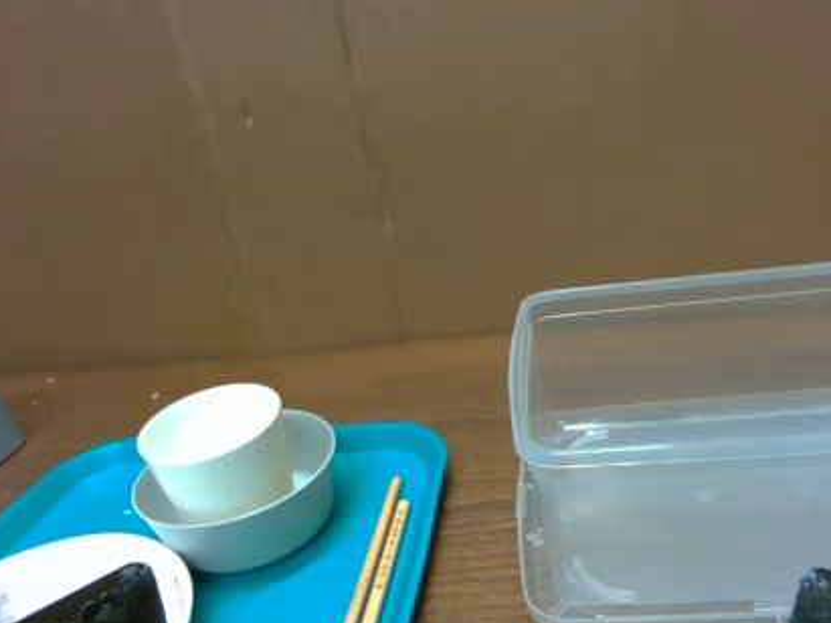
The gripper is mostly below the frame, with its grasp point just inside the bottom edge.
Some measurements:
Is the cup near 211,441 located at the right of the gripper, in this picture? Format: JSON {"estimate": false}
How much does the wrist need to advance for the fingertips to be even with the cup near 211,441, in mm? Format: JSON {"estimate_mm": 244}
Is the small white bowl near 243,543 positioned less than 700 mm from the arm's fingertips? Format: JSON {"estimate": true}
